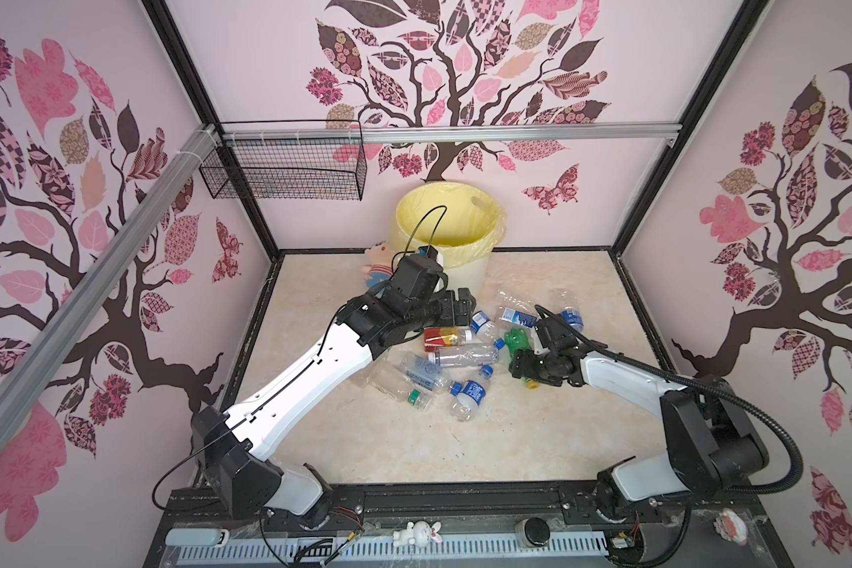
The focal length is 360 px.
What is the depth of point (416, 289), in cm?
54.0
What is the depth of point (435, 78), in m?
0.86
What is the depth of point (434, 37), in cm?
79.5
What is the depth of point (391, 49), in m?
0.81
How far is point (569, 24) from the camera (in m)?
0.78
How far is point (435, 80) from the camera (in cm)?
86.6
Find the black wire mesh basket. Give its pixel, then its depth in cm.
(314, 163), 123.4 cm
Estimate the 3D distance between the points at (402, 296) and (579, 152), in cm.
78.1
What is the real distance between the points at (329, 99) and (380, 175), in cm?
24.1
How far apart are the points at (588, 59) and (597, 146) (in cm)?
24.9
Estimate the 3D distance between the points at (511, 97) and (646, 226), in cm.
61.0
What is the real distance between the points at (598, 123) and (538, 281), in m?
0.47
